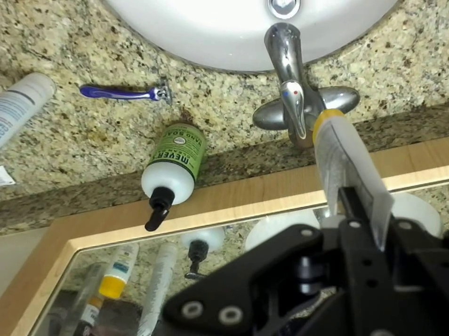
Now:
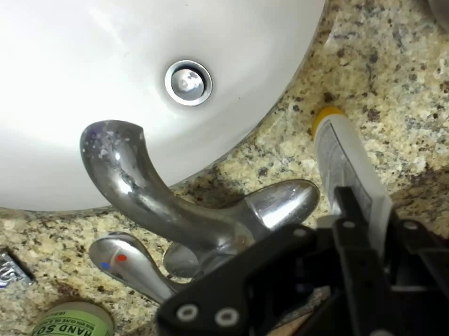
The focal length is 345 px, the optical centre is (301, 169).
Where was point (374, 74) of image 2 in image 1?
[417, 40]
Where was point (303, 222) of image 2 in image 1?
[343, 115]
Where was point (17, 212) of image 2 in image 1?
[177, 57]
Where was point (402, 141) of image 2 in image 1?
[416, 83]
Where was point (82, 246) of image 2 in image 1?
[209, 90]
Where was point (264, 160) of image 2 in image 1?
[337, 71]
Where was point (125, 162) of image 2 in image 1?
[291, 48]
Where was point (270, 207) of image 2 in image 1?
[331, 99]
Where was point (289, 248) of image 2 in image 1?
on the gripper
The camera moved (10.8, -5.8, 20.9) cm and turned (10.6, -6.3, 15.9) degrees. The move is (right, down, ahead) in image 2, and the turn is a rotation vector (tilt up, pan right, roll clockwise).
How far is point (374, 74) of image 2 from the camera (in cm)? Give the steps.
Same point in image 1: (417, 40)
Lens distortion: small
With the camera's turn undone = (417, 40) rotated by (-10.6, 6.3, -15.9) degrees = (421, 74)
Parallax in x = 421 - 374 = 47 px
Pixels from centre = 421 - 301 = 120 px
Depth = (focal length * move right - pixels from centre * move ahead) / parallax = (345 * 10.8 - 120 * 20.9) / 47 = (3726 - 2508) / 47 = 1218 / 47 = 25.9 cm
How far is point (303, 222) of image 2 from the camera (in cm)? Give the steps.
Same point in image 1: (343, 115)
Lens distortion: small
With the camera's turn undone = (343, 115) rotated by (-10.6, 6.3, -15.9) degrees = (373, 163)
Parallax in x = 373 - 303 = 70 px
Pixels from centre = 373 - 301 = 72 px
Depth = (focal length * move right - pixels from centre * move ahead) / parallax = (345 * 10.8 - 72 * 20.9) / 70 = (3726 - 1504.8) / 70 = 2221.2 / 70 = 31.7 cm
